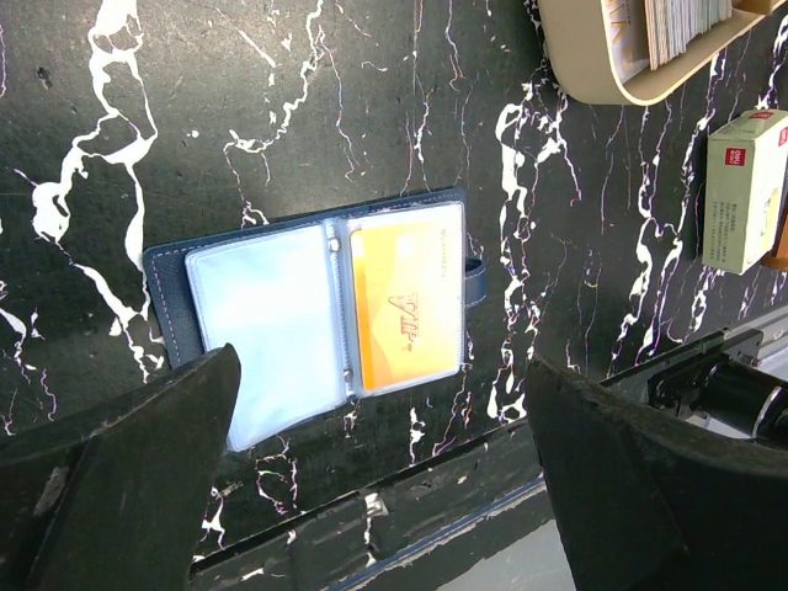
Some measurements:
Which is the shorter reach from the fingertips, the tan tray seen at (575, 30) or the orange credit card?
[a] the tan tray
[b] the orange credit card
b
